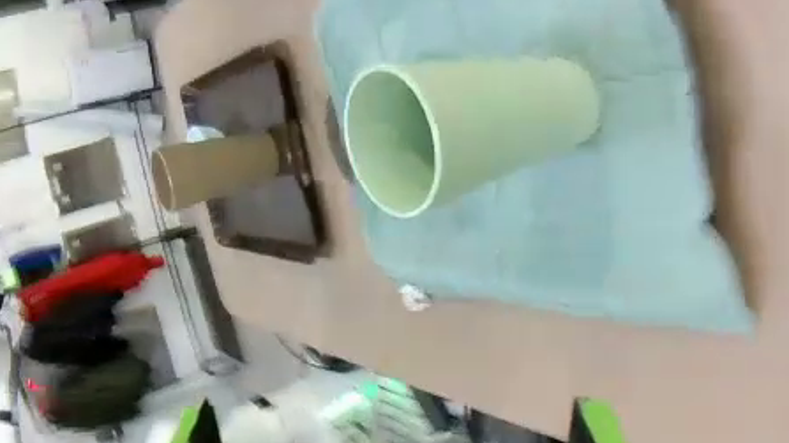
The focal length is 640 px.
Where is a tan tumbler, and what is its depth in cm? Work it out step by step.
Location: (203, 170)
Opposite edges: (213, 140), (223, 197)
Apparent size = sqrt((223 - 213)**2 + (197 - 140)**2) = 58 px
True size ~ 7.5 cm
Depth = focal length * true size / apparent size = 640 * 7.5 / 58 = 82.8 cm
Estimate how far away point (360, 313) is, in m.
0.801
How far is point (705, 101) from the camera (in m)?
0.354
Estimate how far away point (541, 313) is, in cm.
53.8
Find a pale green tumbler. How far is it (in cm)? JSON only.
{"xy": [438, 129], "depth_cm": 31.8}
